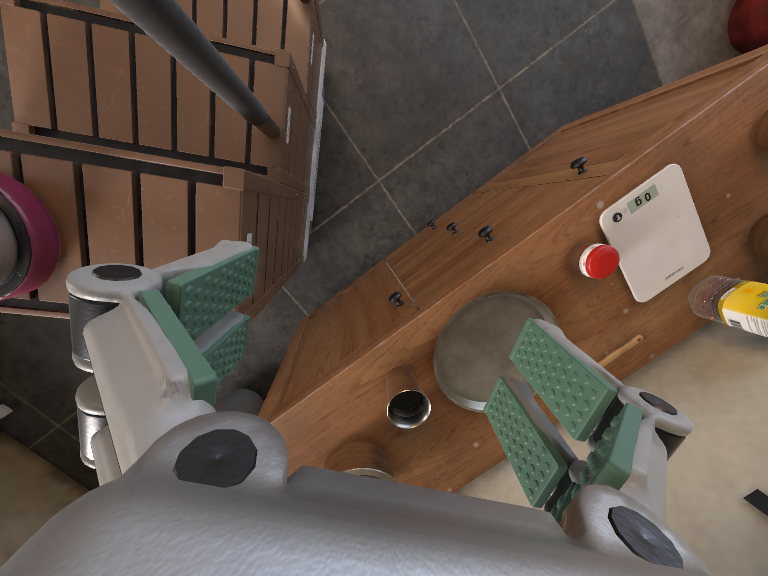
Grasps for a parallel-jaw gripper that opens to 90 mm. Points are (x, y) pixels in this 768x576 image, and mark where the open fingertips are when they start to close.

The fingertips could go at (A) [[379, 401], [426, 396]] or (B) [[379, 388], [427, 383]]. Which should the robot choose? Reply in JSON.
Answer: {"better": "B", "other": "misses"}

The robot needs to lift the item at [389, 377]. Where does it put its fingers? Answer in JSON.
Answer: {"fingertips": [[382, 392], [422, 378]]}

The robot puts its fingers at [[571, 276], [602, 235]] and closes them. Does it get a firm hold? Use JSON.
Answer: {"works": true}

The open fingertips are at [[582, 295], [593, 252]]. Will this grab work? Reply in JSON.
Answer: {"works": false, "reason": "finger_hits_object"}

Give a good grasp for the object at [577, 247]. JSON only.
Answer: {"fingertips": [[583, 280], [599, 237]]}

